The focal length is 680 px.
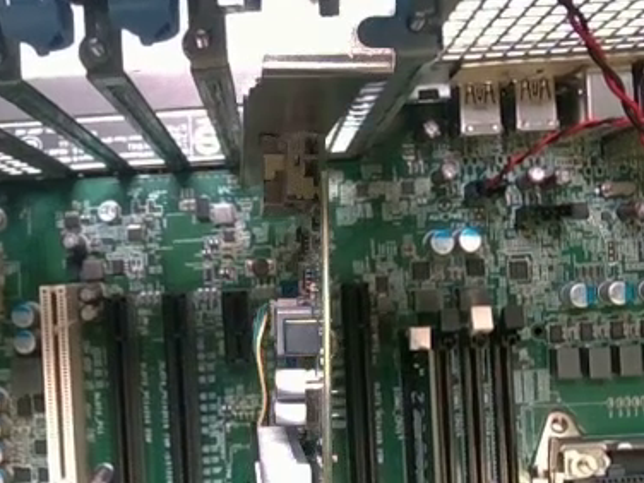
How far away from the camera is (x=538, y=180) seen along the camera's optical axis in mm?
234

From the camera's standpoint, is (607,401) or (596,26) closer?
(596,26)

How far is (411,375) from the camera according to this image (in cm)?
23.7

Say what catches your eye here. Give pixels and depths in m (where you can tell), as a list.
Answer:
- main board (545, 250): 0.244 m
- gpu (297, 353)

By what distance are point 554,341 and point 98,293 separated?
158 millimetres

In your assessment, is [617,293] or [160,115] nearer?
[160,115]

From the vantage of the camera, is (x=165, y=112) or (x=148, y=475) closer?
(x=165, y=112)

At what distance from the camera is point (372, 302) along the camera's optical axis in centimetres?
23.9

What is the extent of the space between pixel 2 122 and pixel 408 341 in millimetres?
139

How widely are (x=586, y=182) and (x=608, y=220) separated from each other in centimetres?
1.5

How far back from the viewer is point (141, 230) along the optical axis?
0.767 feet

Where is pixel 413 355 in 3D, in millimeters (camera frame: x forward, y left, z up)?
(235, -31, -39)

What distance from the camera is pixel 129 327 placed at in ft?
0.755

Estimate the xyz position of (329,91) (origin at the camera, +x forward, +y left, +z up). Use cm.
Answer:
(13.5, -0.1, 2.9)

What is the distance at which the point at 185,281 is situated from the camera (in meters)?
0.234

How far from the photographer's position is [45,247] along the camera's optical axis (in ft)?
0.758

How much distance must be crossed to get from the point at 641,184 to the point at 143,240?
0.174m

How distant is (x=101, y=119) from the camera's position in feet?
0.542
